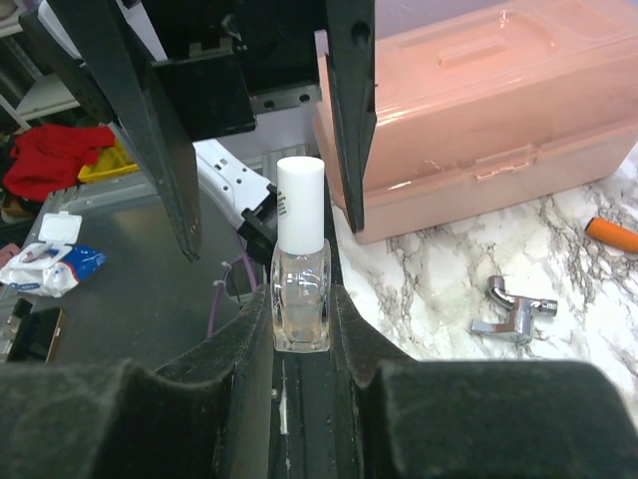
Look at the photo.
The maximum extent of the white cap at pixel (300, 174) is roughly 3 cm.
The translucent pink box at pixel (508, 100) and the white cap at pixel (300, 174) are 41 cm apart.
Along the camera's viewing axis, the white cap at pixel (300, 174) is 12 cm out.
